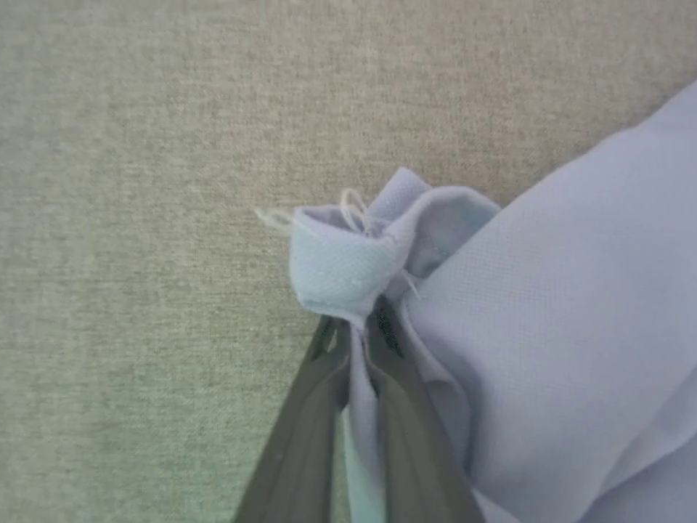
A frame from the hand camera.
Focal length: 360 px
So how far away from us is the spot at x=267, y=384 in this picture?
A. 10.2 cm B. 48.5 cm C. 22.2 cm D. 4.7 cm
A

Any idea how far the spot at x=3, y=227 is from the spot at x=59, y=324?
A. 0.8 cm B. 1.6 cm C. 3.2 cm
C

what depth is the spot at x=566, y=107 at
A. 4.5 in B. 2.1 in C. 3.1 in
A

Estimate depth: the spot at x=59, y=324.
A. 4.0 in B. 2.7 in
A

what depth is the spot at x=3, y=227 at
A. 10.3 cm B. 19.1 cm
A

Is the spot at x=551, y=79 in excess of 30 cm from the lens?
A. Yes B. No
B

